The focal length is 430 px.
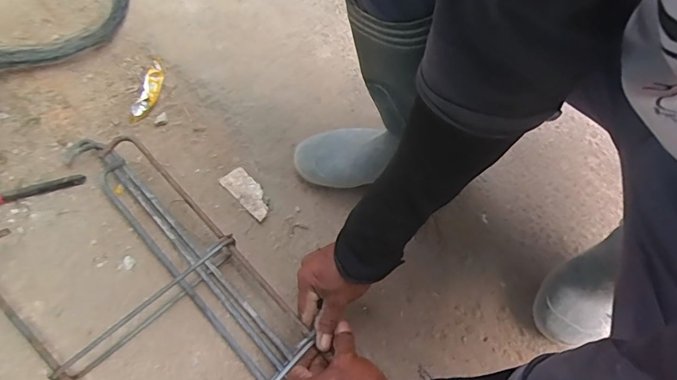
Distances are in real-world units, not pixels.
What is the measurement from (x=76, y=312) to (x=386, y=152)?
447 millimetres

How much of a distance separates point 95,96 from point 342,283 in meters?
0.56

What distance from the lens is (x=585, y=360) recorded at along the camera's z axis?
0.26 metres

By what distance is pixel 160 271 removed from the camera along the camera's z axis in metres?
0.58

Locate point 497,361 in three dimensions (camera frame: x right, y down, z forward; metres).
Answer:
(0.206, 0.223, 0.555)

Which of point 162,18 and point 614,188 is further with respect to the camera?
point 162,18

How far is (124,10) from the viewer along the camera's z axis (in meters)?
0.78

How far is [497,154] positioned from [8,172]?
67.4 centimetres

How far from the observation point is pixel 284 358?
1.744 ft

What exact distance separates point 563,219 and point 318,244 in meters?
0.37

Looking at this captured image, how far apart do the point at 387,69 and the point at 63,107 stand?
564 millimetres

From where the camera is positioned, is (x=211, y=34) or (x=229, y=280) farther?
(x=211, y=34)

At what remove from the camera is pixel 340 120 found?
2.306ft

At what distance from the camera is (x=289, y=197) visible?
2.131 feet

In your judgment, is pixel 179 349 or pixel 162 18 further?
pixel 162 18

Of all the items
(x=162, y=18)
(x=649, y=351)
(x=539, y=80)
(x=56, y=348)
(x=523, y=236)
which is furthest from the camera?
(x=162, y=18)

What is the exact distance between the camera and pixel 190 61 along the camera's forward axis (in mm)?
743

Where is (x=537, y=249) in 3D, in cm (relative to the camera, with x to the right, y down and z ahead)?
(29.2, 8.8, 62.8)

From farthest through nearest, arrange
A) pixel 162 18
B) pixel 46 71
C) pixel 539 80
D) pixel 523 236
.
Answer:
1. pixel 162 18
2. pixel 46 71
3. pixel 523 236
4. pixel 539 80

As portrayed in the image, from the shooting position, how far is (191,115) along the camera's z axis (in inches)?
28.22

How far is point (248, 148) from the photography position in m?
0.68

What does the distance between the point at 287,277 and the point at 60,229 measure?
1.071 ft

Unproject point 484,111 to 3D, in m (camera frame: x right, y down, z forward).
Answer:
(0.114, -0.061, 0.333)
